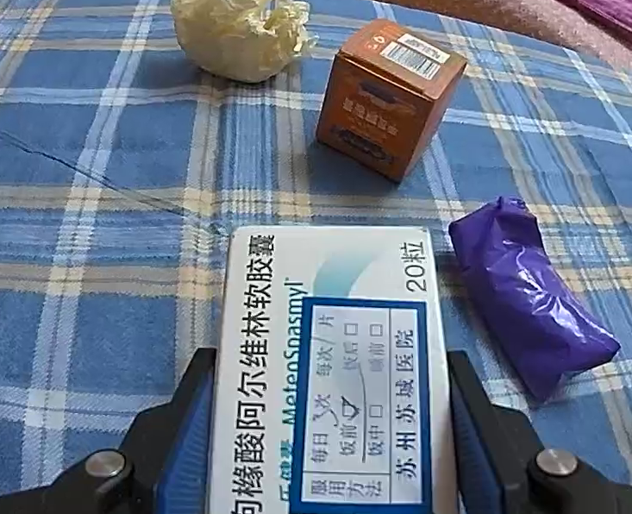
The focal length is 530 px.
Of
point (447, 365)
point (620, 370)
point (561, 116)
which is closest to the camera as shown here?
point (447, 365)

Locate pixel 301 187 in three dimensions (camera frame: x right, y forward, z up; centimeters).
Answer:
(-0.6, 21.6, 2.8)

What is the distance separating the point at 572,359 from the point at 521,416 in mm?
87

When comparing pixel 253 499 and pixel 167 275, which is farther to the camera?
pixel 167 275

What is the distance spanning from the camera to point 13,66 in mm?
234

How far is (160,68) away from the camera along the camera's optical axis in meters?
0.250

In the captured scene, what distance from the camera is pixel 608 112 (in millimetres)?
307

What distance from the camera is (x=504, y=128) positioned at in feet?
0.882

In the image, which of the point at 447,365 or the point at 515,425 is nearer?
the point at 515,425

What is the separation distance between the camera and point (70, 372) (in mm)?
152

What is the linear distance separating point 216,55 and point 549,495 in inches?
8.90

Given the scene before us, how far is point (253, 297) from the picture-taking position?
11.8cm

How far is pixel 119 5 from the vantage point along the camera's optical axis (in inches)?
11.14

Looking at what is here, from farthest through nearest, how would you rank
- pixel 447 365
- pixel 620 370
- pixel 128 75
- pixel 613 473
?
pixel 128 75
pixel 620 370
pixel 613 473
pixel 447 365

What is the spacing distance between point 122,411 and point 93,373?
16mm

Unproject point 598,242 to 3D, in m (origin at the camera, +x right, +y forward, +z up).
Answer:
(0.135, 0.228, 0.005)

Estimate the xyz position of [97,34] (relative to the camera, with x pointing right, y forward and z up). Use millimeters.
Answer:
(-124, 261, 123)

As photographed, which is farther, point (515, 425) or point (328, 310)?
point (328, 310)

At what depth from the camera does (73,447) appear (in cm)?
13.9

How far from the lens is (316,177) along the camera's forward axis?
0.725ft

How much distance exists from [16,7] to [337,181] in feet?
0.790

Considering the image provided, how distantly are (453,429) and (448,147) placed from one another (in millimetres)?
175
